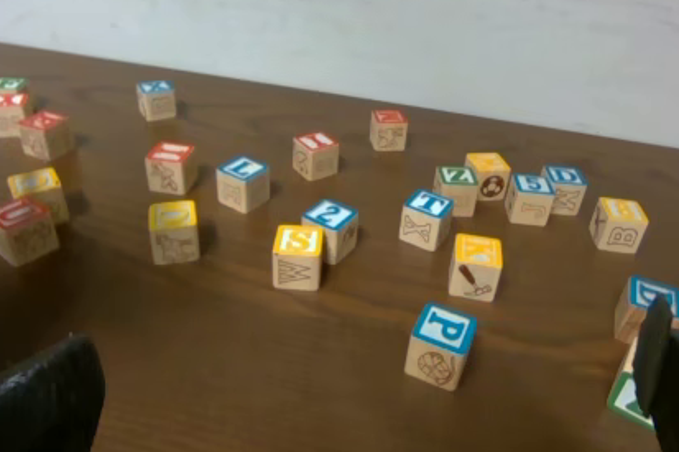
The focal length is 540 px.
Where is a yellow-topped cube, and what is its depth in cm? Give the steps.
Position in the image: (171, 216)
Edge pixels: (171, 203), (177, 262)
Apparent size = sqrt((177 - 171)^2 + (262 - 203)^2) = 59 px
True size ≈ 4.0 cm
Depth = focal length * true size / apparent size = 540 * 4.0 / 59 = 36.6 cm
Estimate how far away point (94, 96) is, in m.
0.57
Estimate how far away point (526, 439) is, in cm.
27.3
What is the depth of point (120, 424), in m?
0.26
